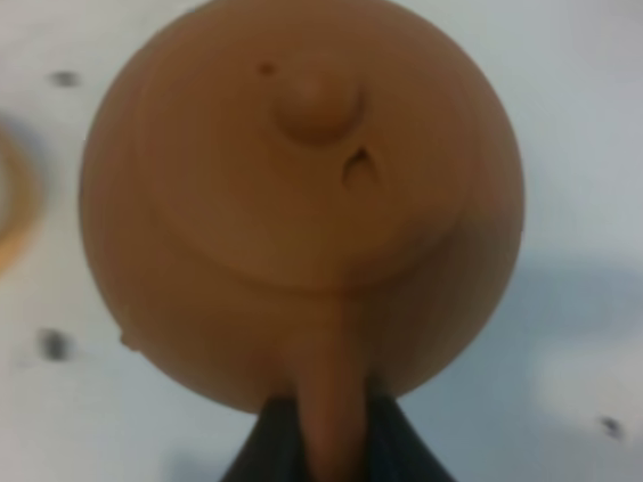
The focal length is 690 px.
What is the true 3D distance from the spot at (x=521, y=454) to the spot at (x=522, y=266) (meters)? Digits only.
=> 0.076
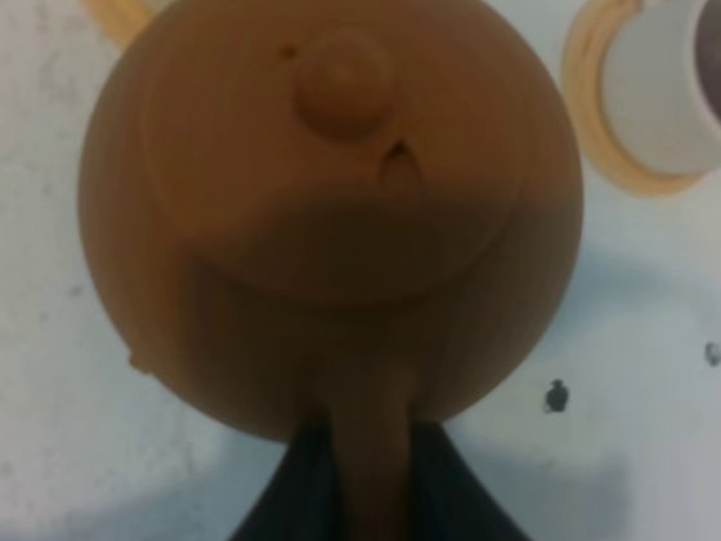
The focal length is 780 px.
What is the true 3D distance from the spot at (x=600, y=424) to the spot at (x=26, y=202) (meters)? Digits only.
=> 0.184
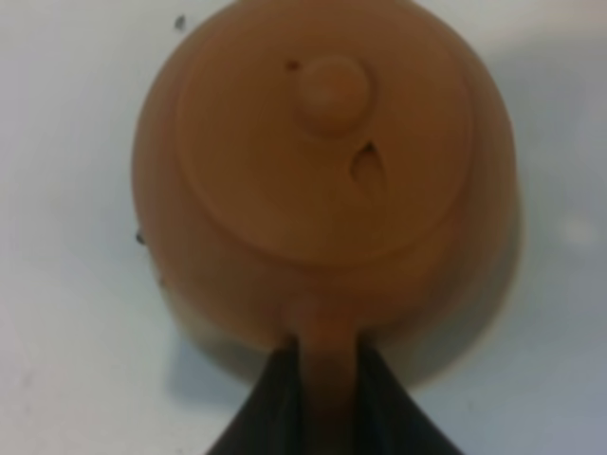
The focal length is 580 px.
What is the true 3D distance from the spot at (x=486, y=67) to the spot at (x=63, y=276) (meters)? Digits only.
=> 0.145
